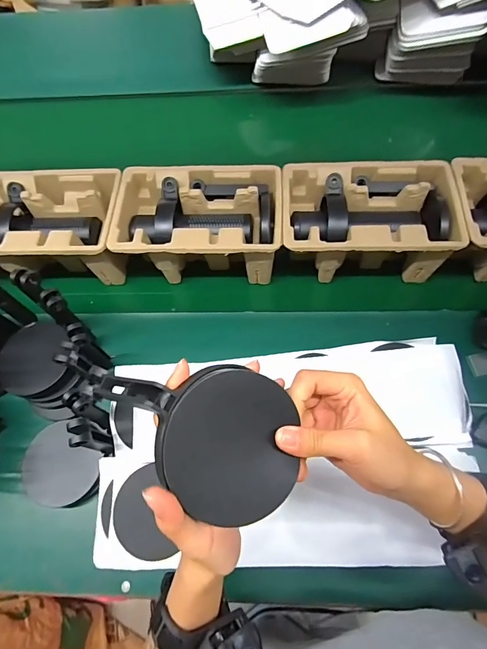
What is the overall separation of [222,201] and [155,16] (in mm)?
1363

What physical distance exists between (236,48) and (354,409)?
0.74 meters

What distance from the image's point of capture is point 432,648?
24.3cm

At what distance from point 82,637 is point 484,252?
3.625 ft

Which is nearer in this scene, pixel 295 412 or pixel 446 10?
pixel 295 412

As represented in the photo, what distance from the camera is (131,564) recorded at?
40.4cm

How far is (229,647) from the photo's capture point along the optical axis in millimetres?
274

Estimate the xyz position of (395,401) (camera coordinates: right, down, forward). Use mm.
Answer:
(185, 94, 451)

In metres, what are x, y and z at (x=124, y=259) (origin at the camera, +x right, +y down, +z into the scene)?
(-0.186, -0.102, 0.579)

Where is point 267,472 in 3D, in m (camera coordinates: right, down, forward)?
(0.016, 0.099, 0.247)

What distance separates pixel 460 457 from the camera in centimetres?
43.0

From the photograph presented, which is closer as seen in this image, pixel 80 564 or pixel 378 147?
pixel 80 564

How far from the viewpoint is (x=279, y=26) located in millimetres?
683

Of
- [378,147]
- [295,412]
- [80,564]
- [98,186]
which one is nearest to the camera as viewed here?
[295,412]

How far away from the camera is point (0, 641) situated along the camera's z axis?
668mm

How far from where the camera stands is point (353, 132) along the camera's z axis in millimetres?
1152

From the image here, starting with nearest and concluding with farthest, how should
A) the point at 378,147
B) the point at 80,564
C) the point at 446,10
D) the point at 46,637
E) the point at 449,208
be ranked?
the point at 80,564
the point at 449,208
the point at 446,10
the point at 46,637
the point at 378,147

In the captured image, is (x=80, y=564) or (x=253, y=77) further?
(x=253, y=77)

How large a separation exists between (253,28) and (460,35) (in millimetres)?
367

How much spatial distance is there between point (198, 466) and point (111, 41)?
1748 mm

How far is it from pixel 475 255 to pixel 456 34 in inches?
17.23

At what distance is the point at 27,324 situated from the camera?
1.642 feet

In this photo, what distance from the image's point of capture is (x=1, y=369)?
0.49 m
